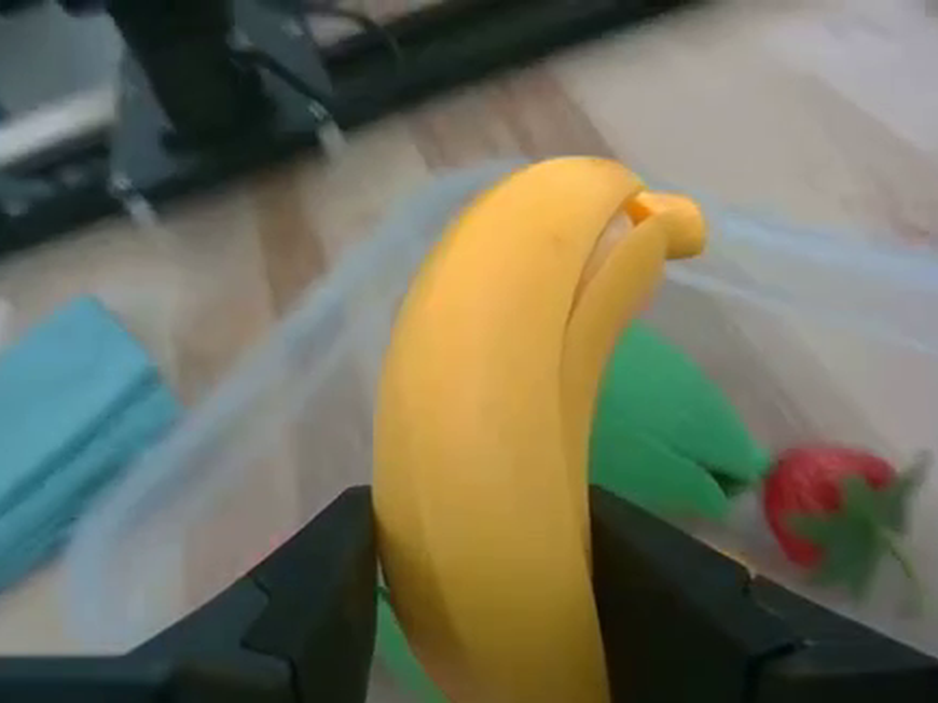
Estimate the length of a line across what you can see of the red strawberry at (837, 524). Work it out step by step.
True size ≈ 3.4 cm
Endpoints: (831, 582), (847, 447)
Size in the image = √((847 − 831)² + (582 − 447)²) = 136 px
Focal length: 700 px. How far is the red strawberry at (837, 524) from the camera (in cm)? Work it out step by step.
Distance from the camera = focal length × true size / size in the image = 700 × 3.4 / 136 = 17.5 cm
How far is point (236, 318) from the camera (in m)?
0.306
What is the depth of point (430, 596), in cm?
8.7
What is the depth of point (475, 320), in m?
0.091
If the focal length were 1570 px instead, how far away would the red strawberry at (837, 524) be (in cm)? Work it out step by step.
Distance from the camera = focal length × true size / size in the image = 1570 × 3.4 / 136 = 39.2 cm
